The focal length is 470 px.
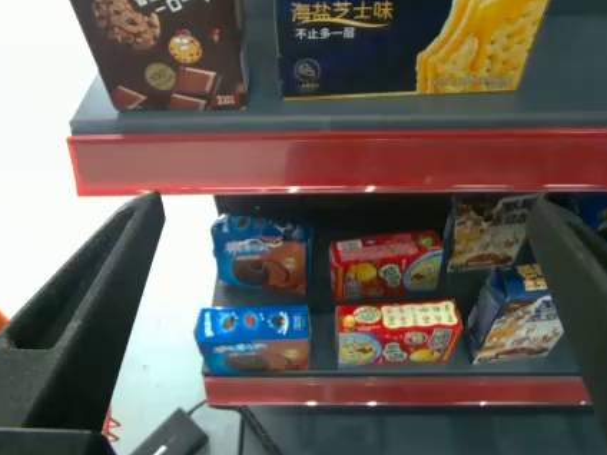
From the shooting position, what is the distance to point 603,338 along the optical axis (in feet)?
0.31

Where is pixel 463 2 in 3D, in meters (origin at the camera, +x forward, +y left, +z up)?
(0.249, -0.084, 0.118)

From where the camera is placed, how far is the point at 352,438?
2.961 ft

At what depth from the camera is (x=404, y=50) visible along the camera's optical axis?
0.27 metres

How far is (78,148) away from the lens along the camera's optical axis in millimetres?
279

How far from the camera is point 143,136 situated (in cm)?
27.4

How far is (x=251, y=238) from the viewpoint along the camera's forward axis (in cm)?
61.4

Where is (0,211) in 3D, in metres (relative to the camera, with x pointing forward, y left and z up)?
(1.460, 0.938, 0.051)

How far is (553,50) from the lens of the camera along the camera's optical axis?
338mm

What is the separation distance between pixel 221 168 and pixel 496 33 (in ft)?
0.57

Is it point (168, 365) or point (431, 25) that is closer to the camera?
point (431, 25)

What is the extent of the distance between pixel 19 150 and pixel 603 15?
5.721 ft

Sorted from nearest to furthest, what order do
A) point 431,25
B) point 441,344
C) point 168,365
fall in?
point 431,25 → point 441,344 → point 168,365

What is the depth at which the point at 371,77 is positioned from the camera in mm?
278

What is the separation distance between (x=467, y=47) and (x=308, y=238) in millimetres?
378

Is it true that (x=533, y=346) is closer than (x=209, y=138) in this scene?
No

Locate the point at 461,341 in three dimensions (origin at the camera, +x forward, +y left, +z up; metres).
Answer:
(0.589, -0.199, -0.144)

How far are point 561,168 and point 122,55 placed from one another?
264mm

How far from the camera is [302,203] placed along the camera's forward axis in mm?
639

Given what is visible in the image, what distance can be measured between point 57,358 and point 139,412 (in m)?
1.09

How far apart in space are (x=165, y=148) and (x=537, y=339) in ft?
1.56

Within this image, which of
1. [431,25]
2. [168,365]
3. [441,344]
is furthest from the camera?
[168,365]

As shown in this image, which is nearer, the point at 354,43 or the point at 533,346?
the point at 354,43
